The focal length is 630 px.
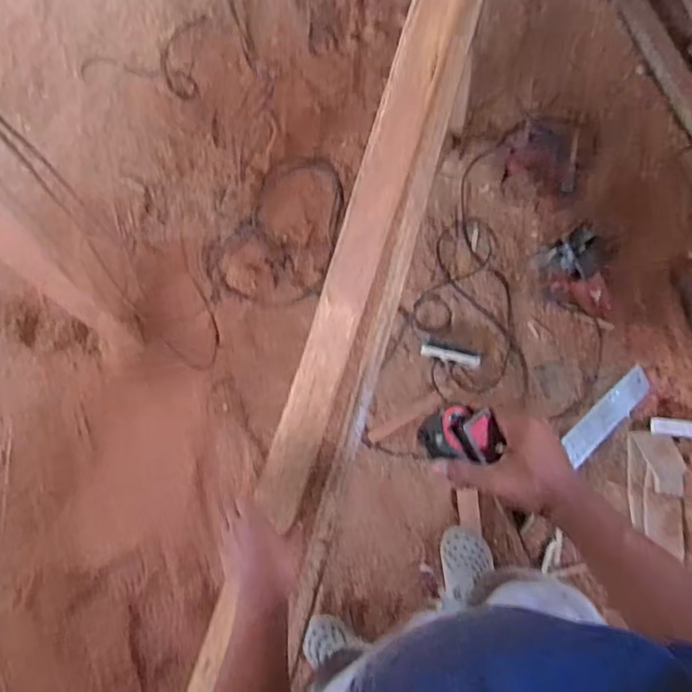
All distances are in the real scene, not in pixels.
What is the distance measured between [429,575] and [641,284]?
999 mm

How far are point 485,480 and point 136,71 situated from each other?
70.08 inches

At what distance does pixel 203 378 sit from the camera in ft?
5.36

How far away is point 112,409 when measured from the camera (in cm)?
162.3

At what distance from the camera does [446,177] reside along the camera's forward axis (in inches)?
70.84

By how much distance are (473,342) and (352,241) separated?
0.85 m

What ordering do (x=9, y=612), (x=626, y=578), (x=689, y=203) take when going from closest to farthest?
(x=626, y=578) → (x=9, y=612) → (x=689, y=203)

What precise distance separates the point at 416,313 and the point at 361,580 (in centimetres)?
70.9

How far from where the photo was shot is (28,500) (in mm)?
1579

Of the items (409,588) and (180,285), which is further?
(180,285)

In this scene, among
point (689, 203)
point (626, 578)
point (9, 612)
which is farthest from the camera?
point (689, 203)

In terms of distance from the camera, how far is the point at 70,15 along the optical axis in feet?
6.42

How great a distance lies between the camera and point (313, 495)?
890 millimetres

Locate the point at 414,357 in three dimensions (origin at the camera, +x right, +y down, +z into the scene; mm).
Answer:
(184, 31, 1689)

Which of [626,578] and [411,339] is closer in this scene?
[626,578]

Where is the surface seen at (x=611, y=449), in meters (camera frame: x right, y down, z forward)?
(0.681, 0.265, 1.601)

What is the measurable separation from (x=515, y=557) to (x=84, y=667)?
1061mm

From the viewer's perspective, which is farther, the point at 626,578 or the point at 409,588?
the point at 409,588

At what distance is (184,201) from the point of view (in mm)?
1789

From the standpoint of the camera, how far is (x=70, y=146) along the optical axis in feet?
5.95

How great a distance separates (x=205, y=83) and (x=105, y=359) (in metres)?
0.88

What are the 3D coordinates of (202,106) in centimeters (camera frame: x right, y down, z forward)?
(-42.8, -71.6, 186.7)

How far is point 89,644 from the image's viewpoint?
148.3cm
